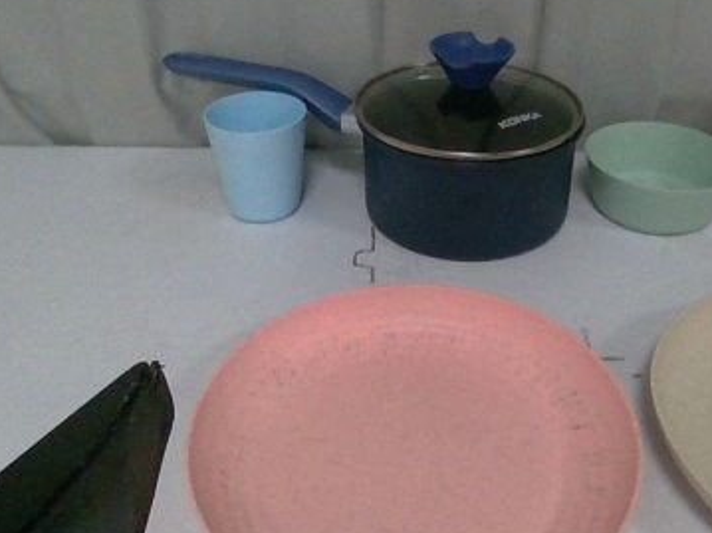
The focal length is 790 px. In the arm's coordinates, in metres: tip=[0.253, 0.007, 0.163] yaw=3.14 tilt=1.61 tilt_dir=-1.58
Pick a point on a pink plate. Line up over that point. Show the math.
Pink plate: at (413, 462)
Going straight down, the gripper lands: below the image
Gap right in the image ≈ 0.004 m
Gap up in the image ≈ 0.228 m
Image right, in the arm's axes = (cos(yaw), sin(yaw)) = (cos(3.14), sin(3.14)) = (-1.000, 0.002)
Image up, in the arm's axes = (-sin(yaw), cos(yaw)) = (-0.002, -1.000)
Move = gap right × image right + gap up × image up = 0.004 × (-1.000, 0.002) + 0.228 × (-0.002, -1.000) = (-0.004, -0.228) m
New position = tip + move = (0.253, 0.007) + (-0.004, -0.228) = (0.249, -0.221) m
Length of the move = √((-0.004)² + (-0.228)²) = 0.228 m
Lined up before the move (within 0.02 m)? 0.228 ≥ 0.02, so no
